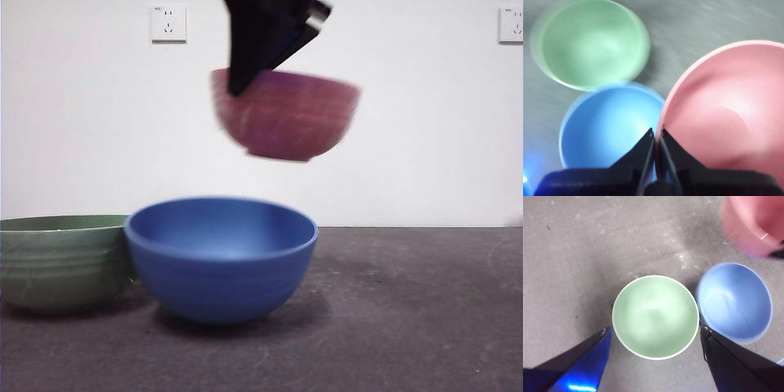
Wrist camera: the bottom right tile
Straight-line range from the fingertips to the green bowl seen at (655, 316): 27 centimeters.
